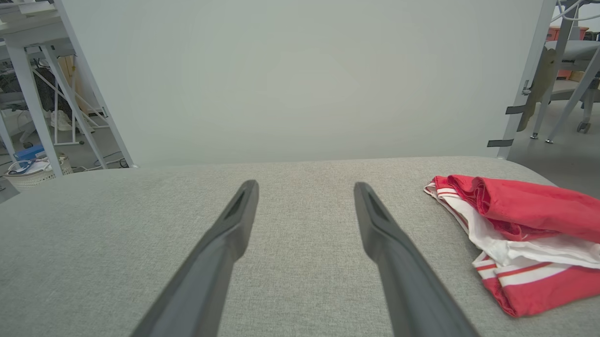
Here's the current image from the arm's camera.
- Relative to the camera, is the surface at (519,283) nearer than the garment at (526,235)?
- Yep
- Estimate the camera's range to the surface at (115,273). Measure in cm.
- 26.6cm
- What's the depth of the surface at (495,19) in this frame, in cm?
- 51.1cm
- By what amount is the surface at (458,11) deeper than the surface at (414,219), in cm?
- 21.5cm
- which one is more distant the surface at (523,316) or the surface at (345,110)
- The surface at (345,110)
